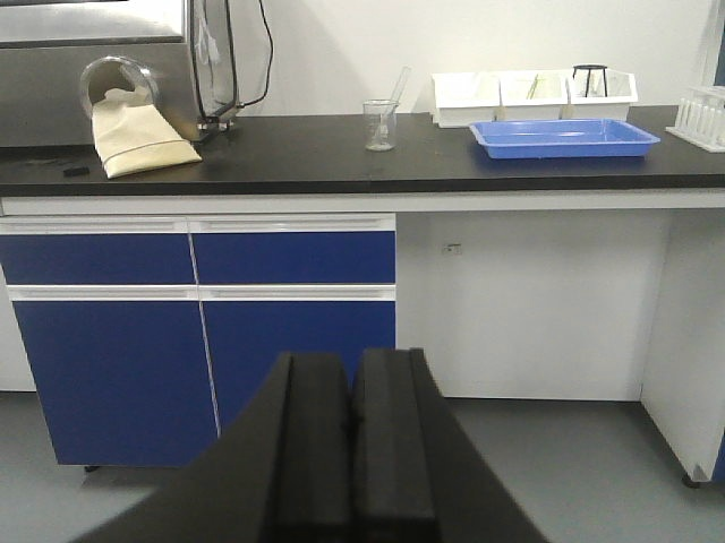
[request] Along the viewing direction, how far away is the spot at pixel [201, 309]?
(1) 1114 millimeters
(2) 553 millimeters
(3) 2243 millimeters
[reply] 1
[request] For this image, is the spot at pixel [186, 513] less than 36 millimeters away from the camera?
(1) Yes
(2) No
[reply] 2
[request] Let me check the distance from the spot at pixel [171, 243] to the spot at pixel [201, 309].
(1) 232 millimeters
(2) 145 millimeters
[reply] 2
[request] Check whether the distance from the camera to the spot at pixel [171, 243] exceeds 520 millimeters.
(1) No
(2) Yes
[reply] 2
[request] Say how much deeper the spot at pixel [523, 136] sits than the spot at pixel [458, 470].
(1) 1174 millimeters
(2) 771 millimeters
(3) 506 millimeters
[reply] 1
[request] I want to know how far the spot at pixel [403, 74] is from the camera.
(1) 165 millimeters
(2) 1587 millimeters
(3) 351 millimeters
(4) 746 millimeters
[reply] 2
